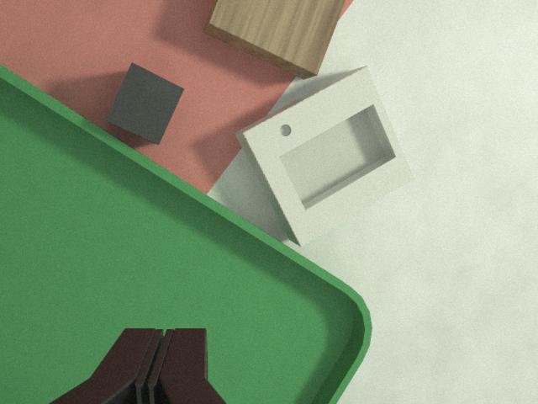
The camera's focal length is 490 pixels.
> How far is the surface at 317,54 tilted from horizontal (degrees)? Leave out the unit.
0
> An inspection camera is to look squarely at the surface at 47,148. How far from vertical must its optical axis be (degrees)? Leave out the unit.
0
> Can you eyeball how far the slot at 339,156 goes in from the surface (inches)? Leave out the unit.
0.6
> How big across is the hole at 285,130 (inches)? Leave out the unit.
0.3
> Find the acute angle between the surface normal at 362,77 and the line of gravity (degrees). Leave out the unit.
0
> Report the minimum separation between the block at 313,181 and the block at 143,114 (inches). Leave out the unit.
2.0
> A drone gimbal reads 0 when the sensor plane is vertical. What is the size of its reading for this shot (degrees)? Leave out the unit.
72
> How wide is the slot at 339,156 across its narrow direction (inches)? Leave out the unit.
1.8
